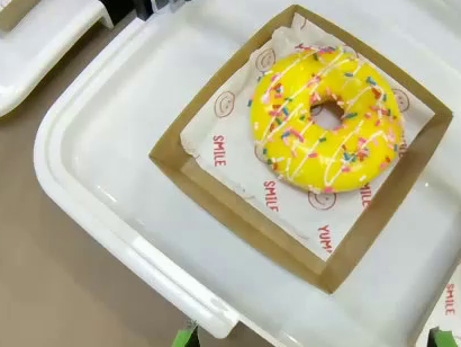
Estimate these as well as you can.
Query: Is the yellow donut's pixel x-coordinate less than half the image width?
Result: No.
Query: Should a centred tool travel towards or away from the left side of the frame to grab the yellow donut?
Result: Away from.
